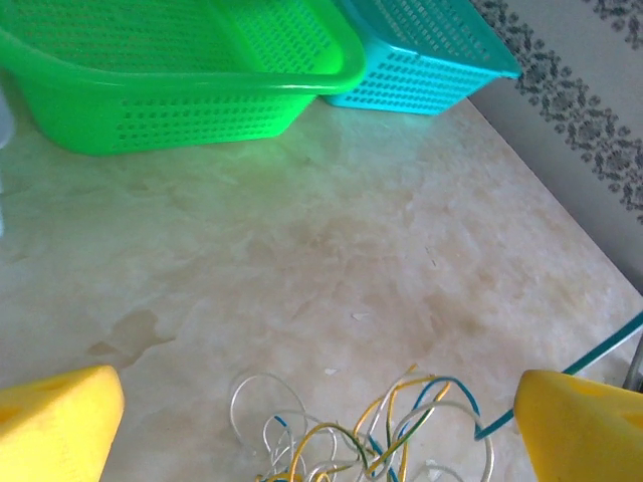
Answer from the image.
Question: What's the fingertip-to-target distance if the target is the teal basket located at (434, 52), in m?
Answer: 0.365

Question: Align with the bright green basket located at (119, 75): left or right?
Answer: left

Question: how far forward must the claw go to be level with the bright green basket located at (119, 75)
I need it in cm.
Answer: 13.7

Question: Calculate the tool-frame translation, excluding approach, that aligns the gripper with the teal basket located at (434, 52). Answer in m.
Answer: 0.109 right; 0.072 up

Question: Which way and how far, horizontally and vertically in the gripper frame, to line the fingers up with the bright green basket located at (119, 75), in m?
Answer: 0.097 left; 0.062 up

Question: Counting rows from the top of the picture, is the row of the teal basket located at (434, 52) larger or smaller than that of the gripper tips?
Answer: smaller

